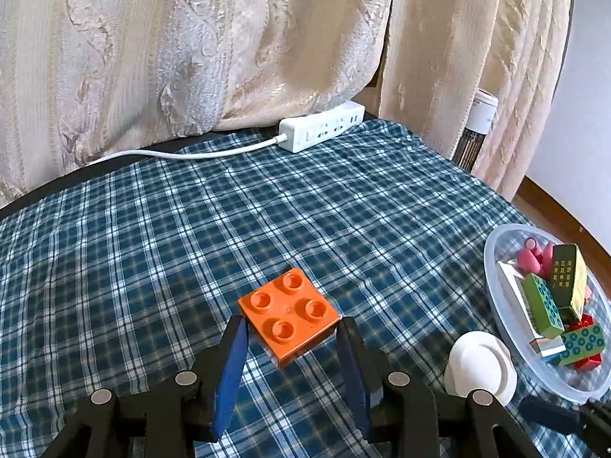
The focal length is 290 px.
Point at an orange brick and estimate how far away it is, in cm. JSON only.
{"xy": [288, 312], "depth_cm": 11.4}
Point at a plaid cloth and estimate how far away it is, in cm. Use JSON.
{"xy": [105, 284], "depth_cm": 21.8}
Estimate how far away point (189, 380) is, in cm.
7.6
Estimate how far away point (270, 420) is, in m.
0.16
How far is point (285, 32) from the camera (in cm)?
36.2
